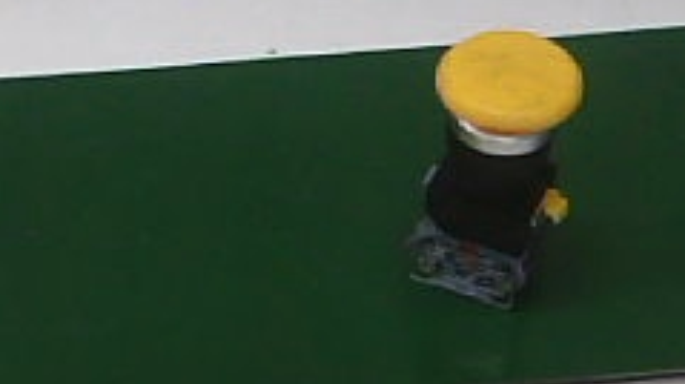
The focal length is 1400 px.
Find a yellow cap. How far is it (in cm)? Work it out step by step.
Position in the image: (503, 81)
Edges: (437, 81), (580, 81)
Apparent span = 580 − 437 = 143 px
Actual span ≈ 3.7 cm
Depth = focal length × actual span ÷ apparent span = 1400 × 3.7 ÷ 143 = 36.2 cm
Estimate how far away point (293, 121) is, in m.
0.466
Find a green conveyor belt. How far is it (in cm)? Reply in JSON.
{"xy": [147, 245], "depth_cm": 43.4}
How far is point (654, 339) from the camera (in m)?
0.406
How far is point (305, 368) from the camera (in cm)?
40.3
